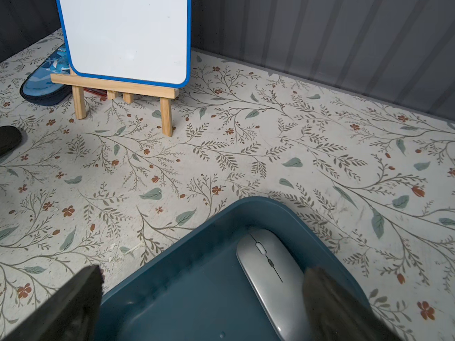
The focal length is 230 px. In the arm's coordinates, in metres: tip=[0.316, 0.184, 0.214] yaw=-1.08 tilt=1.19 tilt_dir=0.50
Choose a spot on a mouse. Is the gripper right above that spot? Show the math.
Mouse: pixel (274, 273)
Where the gripper would land: (211, 331)
Error right in the picture: about 0.069 m
Error up in the picture: about 0.046 m
Picture right, in the arm's axes = (cos(yaw), sin(yaw)) = (cos(-1.08), sin(-1.08)) = (0.471, -0.882)
Picture up, in the arm's axes = (-sin(yaw), cos(yaw)) = (0.882, 0.471)
Move = error right * picture right + error up * picture up = 0.069 * (0.471, -0.882) + 0.046 * (0.882, 0.471) = (0.073, -0.039) m
New position = tip + move = (0.316, 0.184) + (0.073, -0.039) = (0.389, 0.145) m
Length of the move = sqrt(0.073^2 + (-0.039)^2) = 0.083 m
Lined up (within 0.02 m)? 0.083 >= 0.02, so no
